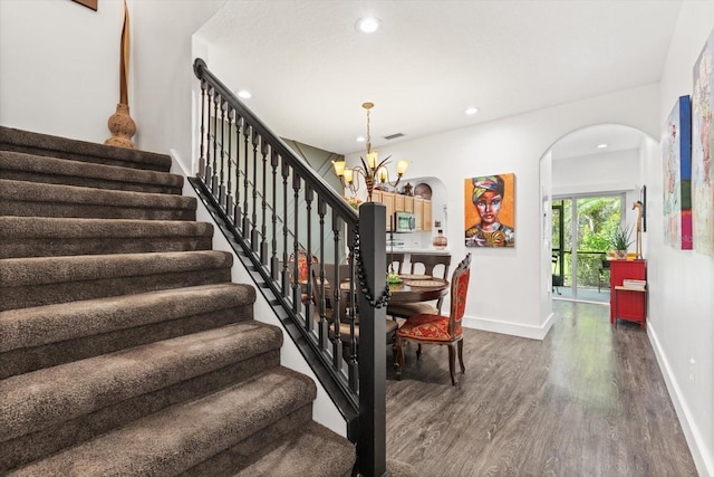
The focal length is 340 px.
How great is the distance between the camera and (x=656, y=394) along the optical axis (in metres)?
2.61

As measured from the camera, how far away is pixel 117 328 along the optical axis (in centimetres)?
138

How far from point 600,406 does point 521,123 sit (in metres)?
3.25

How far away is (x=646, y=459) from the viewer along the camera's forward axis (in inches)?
73.4

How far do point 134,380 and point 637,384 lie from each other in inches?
141

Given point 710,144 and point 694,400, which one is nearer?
point 710,144

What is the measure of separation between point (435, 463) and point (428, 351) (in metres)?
1.86

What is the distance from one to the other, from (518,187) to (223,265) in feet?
12.3

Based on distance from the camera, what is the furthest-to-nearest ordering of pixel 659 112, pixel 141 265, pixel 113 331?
pixel 659 112
pixel 141 265
pixel 113 331

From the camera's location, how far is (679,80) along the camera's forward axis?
2379 mm

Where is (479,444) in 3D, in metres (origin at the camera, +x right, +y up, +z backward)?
(0.72, -1.22, -2.00)

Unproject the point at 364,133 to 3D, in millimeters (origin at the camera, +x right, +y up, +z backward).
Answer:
(110, 1591, -5113)

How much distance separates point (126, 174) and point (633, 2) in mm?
3647

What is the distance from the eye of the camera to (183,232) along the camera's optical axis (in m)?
2.10

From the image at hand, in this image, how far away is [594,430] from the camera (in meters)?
2.14

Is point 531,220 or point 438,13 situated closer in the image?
point 438,13

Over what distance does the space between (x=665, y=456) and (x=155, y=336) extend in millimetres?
2774

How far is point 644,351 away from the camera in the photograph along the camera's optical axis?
3.68m

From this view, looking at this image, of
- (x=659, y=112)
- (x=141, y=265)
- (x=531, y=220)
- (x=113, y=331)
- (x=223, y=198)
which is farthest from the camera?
(x=531, y=220)

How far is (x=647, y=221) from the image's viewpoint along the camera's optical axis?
4.58m

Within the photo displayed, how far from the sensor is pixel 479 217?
4.64 m

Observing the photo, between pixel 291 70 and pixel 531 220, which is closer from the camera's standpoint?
pixel 291 70

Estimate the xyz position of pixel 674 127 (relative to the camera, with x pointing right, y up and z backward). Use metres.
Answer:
(2.22, 0.77, -2.36)
